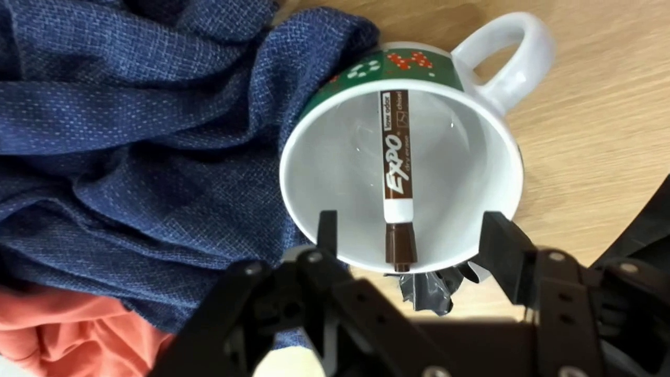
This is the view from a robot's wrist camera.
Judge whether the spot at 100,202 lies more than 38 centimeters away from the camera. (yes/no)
no

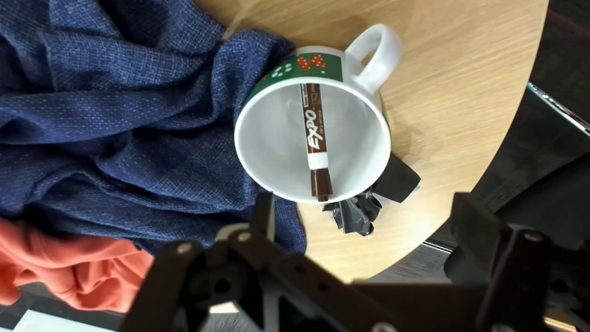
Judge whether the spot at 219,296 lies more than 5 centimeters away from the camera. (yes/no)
yes

